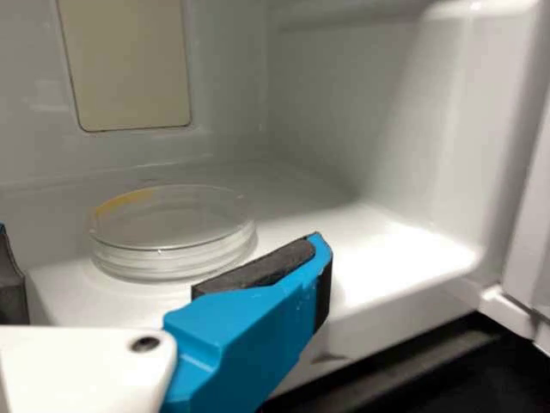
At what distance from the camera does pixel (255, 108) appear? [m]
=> 0.411
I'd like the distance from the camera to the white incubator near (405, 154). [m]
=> 0.253
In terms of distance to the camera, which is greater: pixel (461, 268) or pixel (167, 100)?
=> pixel (167, 100)
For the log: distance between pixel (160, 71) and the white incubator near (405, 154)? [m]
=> 0.238
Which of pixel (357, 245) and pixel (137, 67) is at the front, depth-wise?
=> pixel (357, 245)
